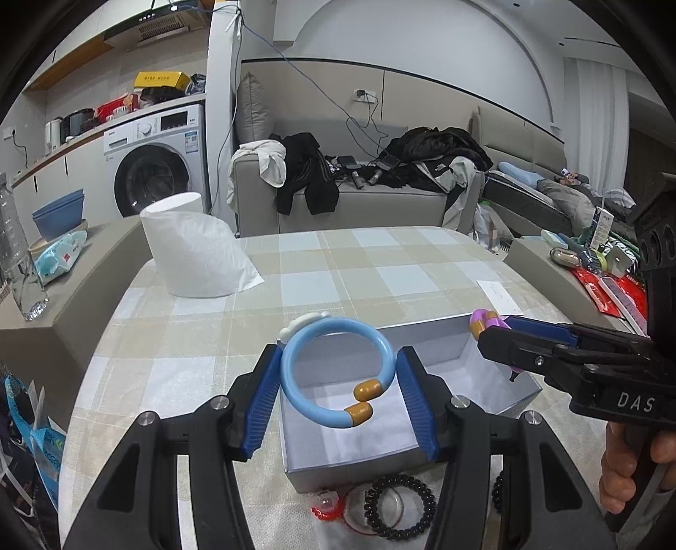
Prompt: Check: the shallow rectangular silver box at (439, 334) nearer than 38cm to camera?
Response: Yes

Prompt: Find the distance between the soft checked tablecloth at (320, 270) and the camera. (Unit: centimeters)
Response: 37.9cm

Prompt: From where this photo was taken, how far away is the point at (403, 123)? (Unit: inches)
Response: 63.8in

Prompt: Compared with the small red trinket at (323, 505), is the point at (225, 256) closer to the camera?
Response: No

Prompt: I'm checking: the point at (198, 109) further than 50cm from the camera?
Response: Yes

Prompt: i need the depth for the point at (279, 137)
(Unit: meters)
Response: 1.270m

